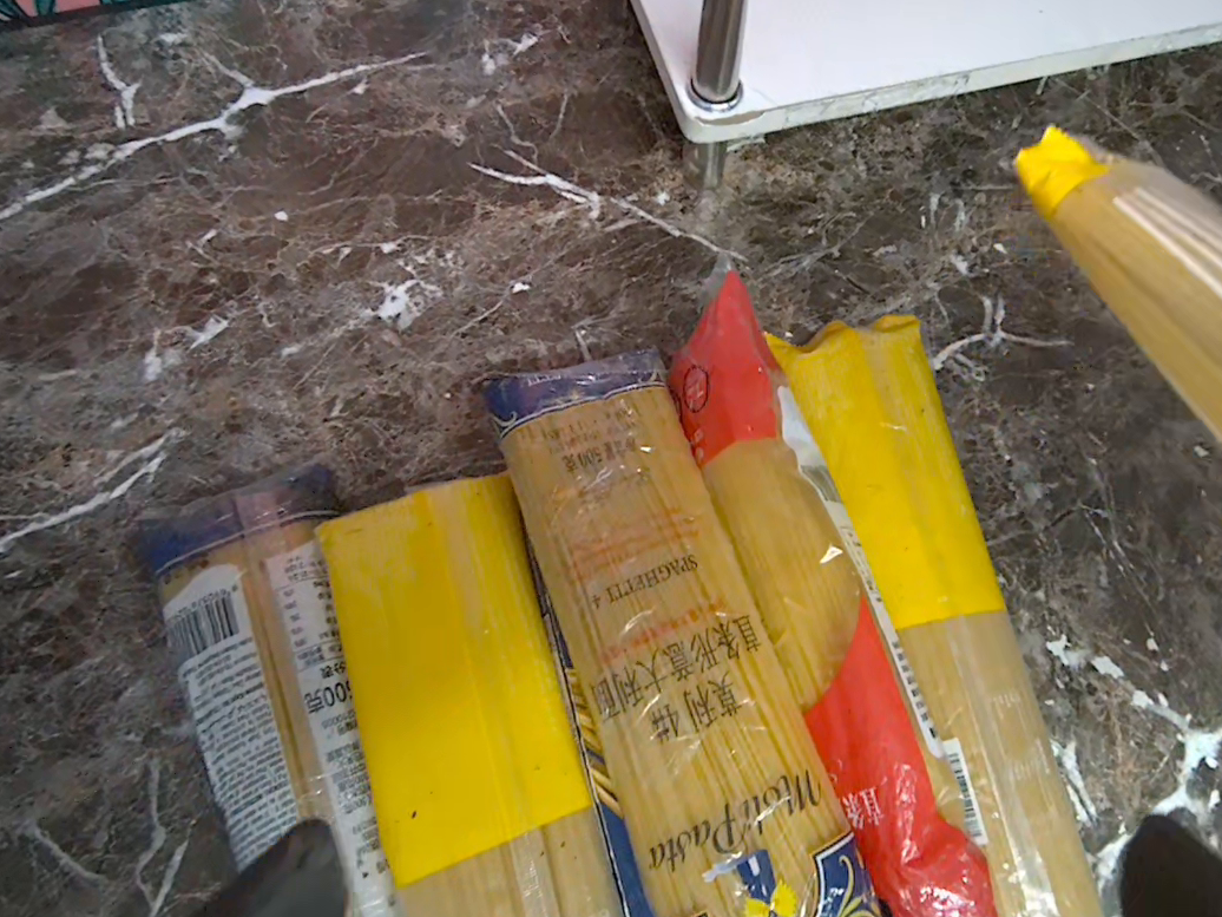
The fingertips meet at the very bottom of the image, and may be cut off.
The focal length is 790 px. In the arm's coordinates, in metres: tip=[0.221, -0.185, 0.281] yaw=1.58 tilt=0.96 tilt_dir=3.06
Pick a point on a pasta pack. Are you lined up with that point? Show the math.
Pasta pack: pixel (744, 879)
Spot straight below the gripper: (635, 863)
Error right in the picture ~ 0.038 m
Error up in the picture ~ -0.005 m
Picture right, in the arm's axes = (cos(yaw), sin(yaw)) = (cos(1.58), sin(1.58)) = (-0.009, 1.000)
Picture up, in the arm's axes = (-sin(yaw), cos(yaw)) = (-1.000, -0.009)
Move = error right * picture right + error up * picture up = 0.038 * (-0.009, 1.000) + (-0.005) * (-1.000, -0.009) = (0.005, 0.038) m
Target = tip + move = (0.221, -0.185) + (0.005, 0.038) = (0.226, -0.147) m
Distance to move = sqrt(0.005**2 + 0.038**2) = 0.038 m
Lined up (within 0.02 m)? 0.038 >= 0.02, so no
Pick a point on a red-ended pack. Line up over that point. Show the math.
Red-ended pack: pixel (761, 462)
Spot straight below the gripper: (635, 863)
Error right in the picture ~ 0.048 m
Error up in the picture ~ 0.147 m
Picture right, in the arm's axes = (cos(yaw), sin(yaw)) = (cos(1.58), sin(1.58)) = (-0.009, 1.000)
Picture up, in the arm's axes = (-sin(yaw), cos(yaw)) = (-1.000, -0.009)
Move = error right * picture right + error up * picture up = 0.048 * (-0.009, 1.000) + 0.147 * (-1.000, -0.009) = (-0.147, 0.047) m
Target = tip + move = (0.221, -0.185) + (-0.147, 0.047) = (0.074, -0.138) m
Distance to move = sqrt((-0.147)**2 + 0.047**2) = 0.154 m
Lined up before the move (within 0.02 m)? 0.154 >= 0.02, so no
